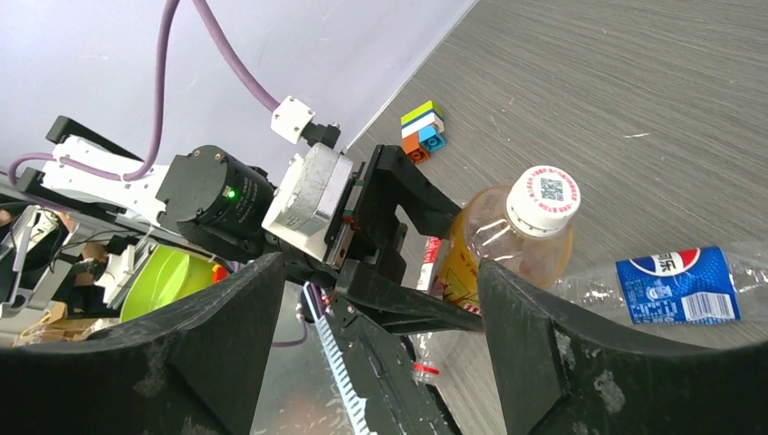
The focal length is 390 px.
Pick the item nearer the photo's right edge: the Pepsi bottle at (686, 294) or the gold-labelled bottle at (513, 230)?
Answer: the Pepsi bottle
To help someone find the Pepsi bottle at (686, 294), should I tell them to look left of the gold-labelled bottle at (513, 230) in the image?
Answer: no
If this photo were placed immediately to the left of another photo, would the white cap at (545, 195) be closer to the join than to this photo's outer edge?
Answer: yes
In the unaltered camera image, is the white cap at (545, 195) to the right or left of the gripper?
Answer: right
